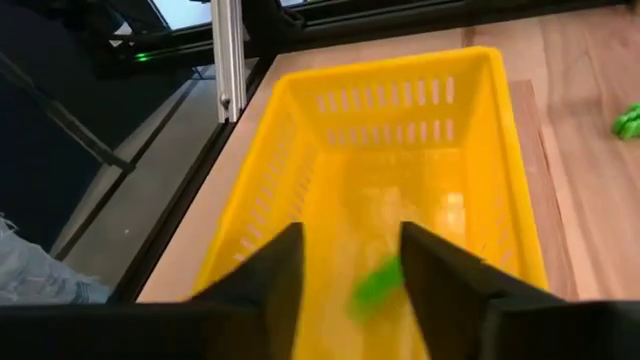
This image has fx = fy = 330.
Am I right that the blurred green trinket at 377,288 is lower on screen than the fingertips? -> Yes.
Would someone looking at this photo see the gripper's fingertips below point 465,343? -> No.
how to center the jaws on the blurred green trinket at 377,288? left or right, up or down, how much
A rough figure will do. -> Just 14 mm right and 48 mm down.
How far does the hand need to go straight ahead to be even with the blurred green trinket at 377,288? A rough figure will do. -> Roughly 31 mm.
